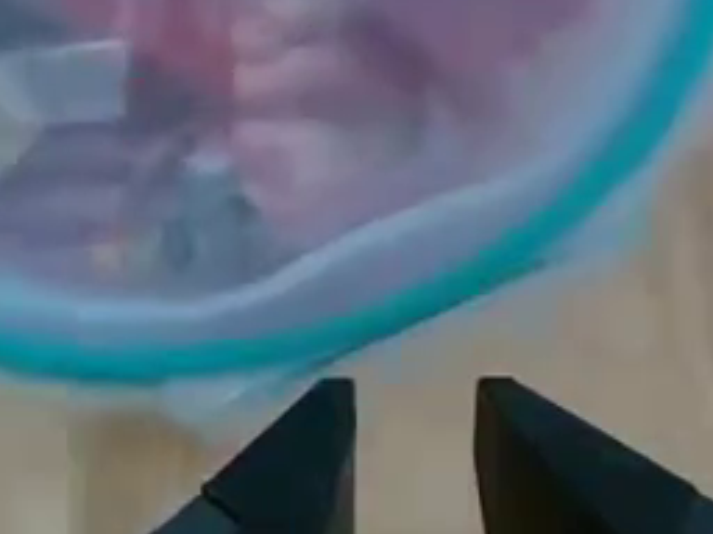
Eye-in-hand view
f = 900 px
1. What is the true 3D distance from point (235, 40) to point (229, 443) (millimeters)?
97 millimeters or so.
2. Who's closer to the camera, point (491, 98) or point (377, 496)?
Point (377, 496), it seems.
3. Tell me the distance between the camera and point (118, 129). Answer in millimeters.
Roughly 212 millimeters from the viewpoint.
4. camera to point (43, 304) distance pls
Answer in millimeters.
It's about 200 millimeters away.
